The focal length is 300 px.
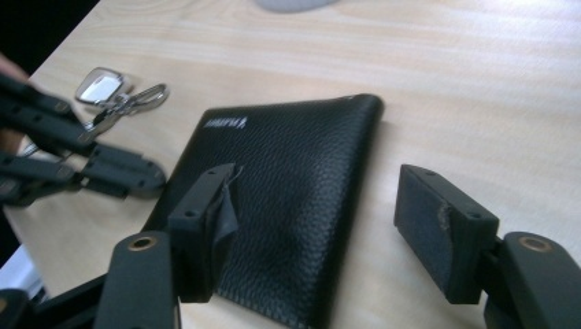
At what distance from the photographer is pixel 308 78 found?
180 mm

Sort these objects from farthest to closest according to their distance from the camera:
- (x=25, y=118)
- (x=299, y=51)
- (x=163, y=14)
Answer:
1. (x=163, y=14)
2. (x=299, y=51)
3. (x=25, y=118)

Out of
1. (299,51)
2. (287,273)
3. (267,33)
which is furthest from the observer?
(267,33)

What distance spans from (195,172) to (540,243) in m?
0.150

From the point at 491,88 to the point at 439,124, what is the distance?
2.7 cm

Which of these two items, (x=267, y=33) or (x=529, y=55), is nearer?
(x=529, y=55)

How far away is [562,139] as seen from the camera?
0.355 feet

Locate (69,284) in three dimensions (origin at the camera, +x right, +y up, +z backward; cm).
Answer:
(-13.8, -7.5, -18.5)

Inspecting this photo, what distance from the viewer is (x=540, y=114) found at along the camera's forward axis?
4.54 inches

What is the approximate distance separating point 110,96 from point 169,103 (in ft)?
0.227

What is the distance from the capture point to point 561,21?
0.130 metres

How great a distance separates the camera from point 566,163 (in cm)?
10.4

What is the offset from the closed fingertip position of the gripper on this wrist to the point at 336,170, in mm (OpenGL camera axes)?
(11, 4, -15)

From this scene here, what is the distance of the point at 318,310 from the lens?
10.8 centimetres

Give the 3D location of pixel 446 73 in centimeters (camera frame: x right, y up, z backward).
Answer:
(7.5, 4.3, -14.2)

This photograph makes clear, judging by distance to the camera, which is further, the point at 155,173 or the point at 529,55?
the point at 155,173

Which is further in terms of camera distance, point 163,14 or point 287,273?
point 163,14

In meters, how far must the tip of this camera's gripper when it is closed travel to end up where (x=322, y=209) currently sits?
0.016

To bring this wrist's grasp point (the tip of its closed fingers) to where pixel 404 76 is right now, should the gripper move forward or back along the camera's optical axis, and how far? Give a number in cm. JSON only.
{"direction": "forward", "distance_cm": 3.9}

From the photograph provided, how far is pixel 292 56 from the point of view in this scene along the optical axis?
197mm

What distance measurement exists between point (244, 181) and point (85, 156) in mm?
100

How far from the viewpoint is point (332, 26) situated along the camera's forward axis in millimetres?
194

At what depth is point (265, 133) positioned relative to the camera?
157 millimetres

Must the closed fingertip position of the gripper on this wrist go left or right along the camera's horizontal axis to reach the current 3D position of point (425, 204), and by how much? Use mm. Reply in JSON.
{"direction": "right", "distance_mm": 28}

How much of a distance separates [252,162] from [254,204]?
0.078 feet

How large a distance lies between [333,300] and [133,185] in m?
0.123

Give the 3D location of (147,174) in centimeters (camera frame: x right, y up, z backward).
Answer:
(-8.2, -0.6, -17.1)
